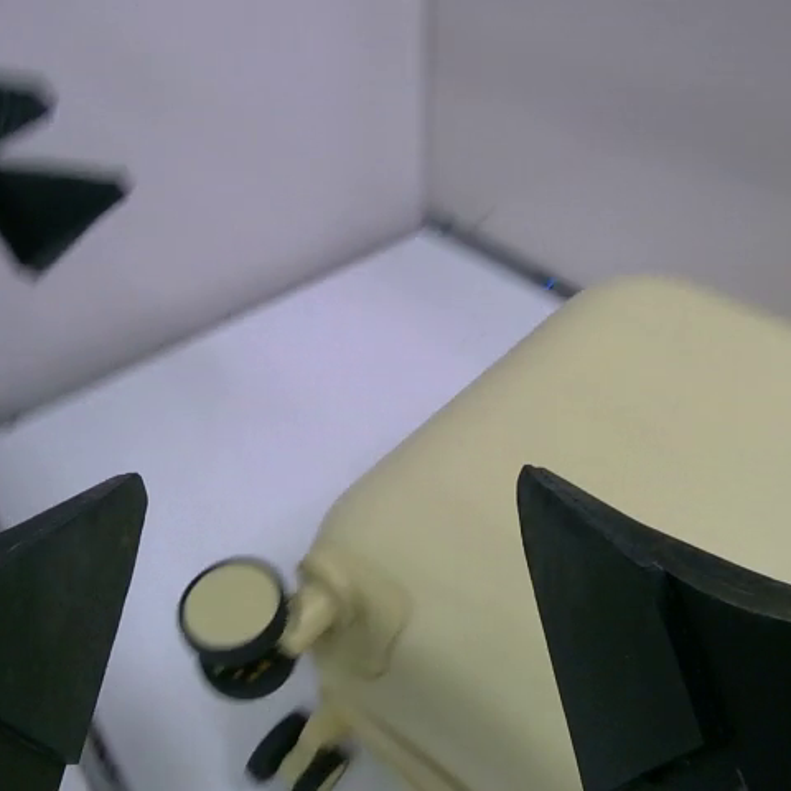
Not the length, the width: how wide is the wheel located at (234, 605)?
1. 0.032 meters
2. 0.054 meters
2. 0.054 meters
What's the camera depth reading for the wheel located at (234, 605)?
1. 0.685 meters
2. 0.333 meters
2. 0.333 meters
